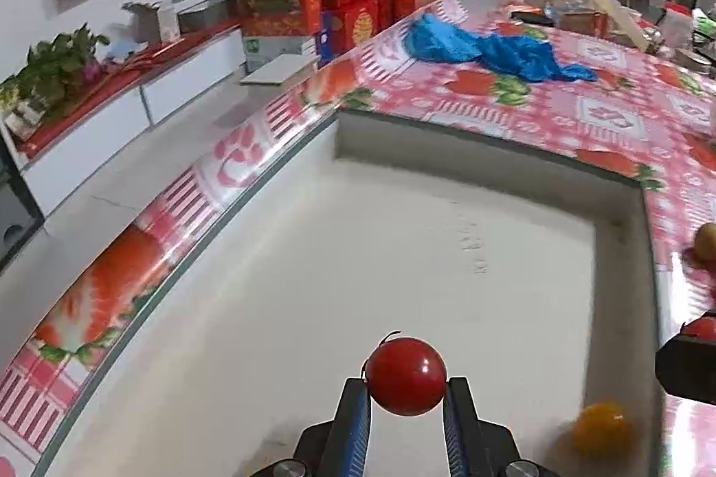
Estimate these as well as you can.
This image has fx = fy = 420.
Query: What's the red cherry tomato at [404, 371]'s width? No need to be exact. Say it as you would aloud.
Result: Two centimetres.
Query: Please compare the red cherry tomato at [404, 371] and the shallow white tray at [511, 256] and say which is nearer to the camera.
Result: The red cherry tomato.
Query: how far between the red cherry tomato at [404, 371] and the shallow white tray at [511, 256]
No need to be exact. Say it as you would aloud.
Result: Thirteen centimetres.
